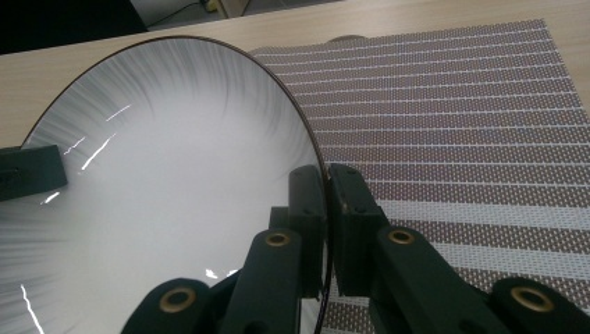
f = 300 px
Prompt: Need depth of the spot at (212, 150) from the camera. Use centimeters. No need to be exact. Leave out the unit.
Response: 17

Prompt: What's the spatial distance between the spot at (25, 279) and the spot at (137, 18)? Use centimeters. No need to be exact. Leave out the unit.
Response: 139

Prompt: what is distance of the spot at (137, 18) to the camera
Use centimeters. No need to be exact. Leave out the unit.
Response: 126

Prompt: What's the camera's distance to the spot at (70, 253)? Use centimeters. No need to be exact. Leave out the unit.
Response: 17

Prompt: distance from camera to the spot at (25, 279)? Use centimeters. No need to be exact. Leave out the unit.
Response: 16

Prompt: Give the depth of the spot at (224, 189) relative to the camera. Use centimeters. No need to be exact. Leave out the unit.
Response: 16

